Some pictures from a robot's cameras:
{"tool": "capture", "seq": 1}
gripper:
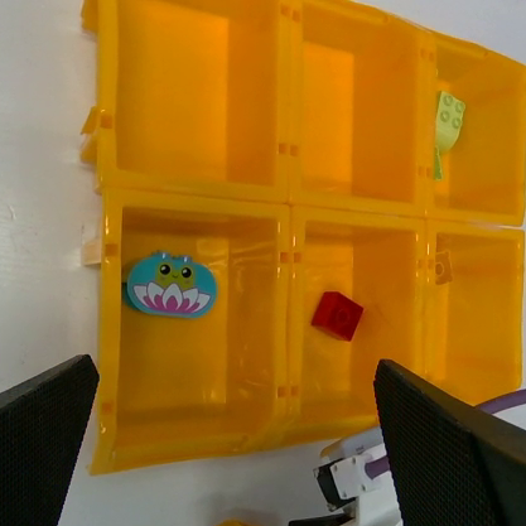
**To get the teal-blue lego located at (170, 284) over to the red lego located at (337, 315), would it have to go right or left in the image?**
right

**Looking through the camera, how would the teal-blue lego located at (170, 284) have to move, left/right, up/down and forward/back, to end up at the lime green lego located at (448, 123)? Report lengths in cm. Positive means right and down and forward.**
[24, -16, 13]

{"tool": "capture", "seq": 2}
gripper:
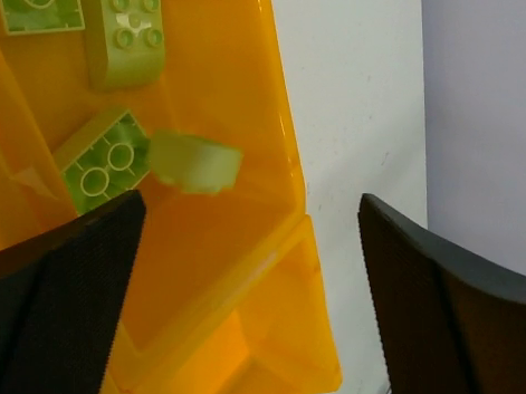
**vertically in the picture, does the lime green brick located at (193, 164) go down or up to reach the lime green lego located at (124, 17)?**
up

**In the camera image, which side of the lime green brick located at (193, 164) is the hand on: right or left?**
right

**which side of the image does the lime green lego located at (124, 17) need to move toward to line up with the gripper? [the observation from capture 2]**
right

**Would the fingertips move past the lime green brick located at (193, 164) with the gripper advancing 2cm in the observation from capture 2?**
nope

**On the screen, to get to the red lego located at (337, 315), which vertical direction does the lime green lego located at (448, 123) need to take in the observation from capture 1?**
down

